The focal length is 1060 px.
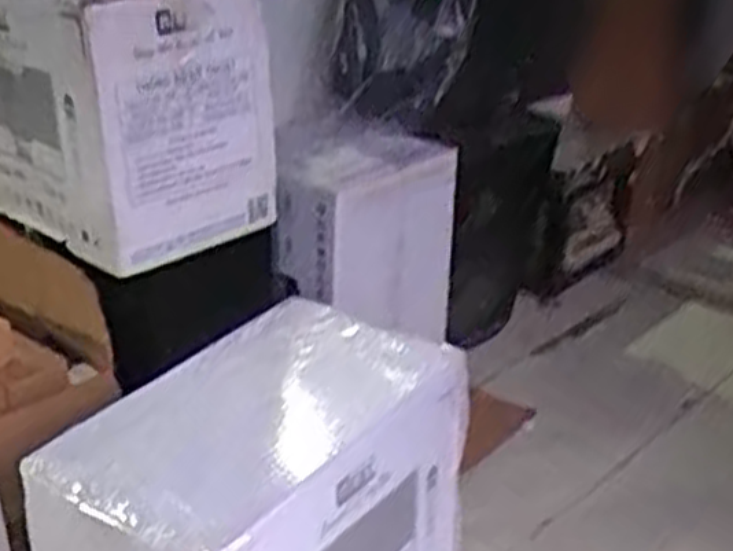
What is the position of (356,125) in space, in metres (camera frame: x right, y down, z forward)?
(-0.024, -0.299, 2.171)

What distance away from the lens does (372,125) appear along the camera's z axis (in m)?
2.161

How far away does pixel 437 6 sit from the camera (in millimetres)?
2081

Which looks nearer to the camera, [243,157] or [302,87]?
[243,157]

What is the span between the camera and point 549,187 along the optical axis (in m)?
2.899

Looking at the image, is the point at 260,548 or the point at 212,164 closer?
the point at 260,548

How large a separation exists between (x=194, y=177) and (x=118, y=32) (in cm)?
23.9

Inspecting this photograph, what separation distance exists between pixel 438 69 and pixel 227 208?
60.4cm

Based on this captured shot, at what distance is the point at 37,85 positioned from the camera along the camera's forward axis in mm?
1592

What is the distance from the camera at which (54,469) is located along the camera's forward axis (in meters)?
1.234

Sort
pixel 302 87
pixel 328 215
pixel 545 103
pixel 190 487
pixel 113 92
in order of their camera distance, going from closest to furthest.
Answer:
1. pixel 190 487
2. pixel 113 92
3. pixel 328 215
4. pixel 302 87
5. pixel 545 103

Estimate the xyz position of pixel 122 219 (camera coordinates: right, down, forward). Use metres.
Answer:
(-0.366, -0.086, 1.569)

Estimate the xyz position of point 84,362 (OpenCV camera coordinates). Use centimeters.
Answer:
(-49.3, 14.9, 180.0)

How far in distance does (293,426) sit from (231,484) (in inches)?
12.14

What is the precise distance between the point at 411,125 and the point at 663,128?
791 mm

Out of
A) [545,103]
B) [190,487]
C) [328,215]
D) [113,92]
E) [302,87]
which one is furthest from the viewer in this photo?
[545,103]

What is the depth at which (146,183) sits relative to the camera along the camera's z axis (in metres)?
1.557

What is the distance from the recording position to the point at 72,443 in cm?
124.1

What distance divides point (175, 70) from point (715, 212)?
1.650 m

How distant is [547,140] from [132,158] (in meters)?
1.500

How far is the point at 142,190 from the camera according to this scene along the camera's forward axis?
156.0 centimetres

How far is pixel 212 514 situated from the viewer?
1.155 metres

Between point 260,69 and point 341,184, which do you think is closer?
point 260,69
